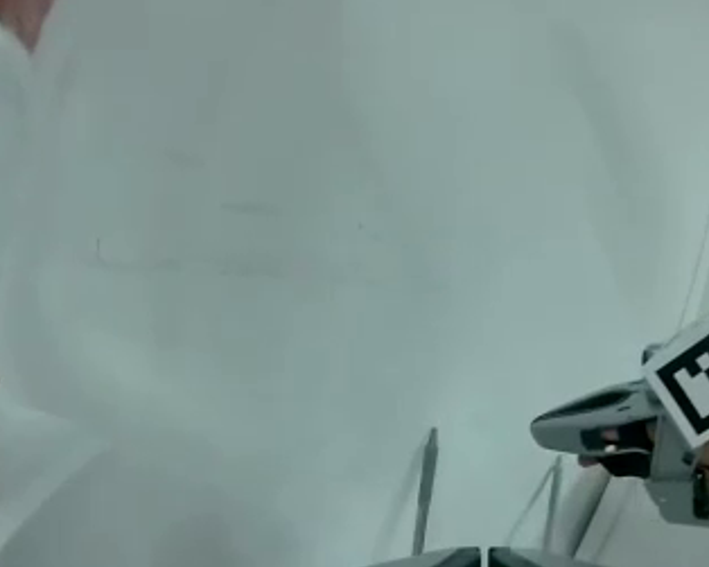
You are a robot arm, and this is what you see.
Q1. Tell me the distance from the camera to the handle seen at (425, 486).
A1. about 49.6 cm

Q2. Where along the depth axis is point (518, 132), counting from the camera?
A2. about 43.8 cm

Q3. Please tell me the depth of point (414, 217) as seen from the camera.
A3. about 42.6 cm

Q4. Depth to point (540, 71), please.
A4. about 43.0 cm

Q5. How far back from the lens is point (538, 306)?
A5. about 49.6 cm

